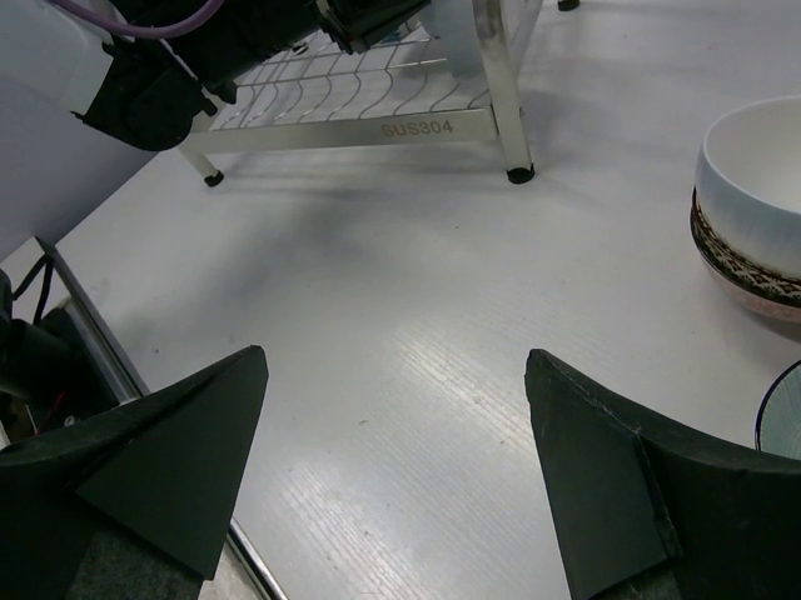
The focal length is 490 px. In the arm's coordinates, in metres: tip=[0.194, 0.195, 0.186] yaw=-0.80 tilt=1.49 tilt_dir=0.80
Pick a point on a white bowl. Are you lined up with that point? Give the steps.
White bowl: at (749, 163)
Where the gripper would land if lowered straight down: (516, 495)
Offset right in the picture ≈ 0.158 m
Offset up in the picture ≈ 0.138 m
Picture right, in the arm's axes = (cos(yaw), sin(yaw)) = (cos(-0.80), sin(-0.80)) = (0.697, -0.717)
Picture up, in the arm's axes = (-sin(yaw), cos(yaw)) = (0.717, 0.697)
Move = offset right * picture right + offset up * picture up = 0.158 * (0.697, -0.717) + 0.138 * (0.717, 0.697) = (0.209, -0.017) m
Target = tip + move = (0.194, 0.195) + (0.209, -0.017) = (0.403, 0.178) m
Distance to move = sqrt(0.209^2 + (-0.017)^2) = 0.210 m
Lined up (within 0.02 m)? 0.210 >= 0.02, so no
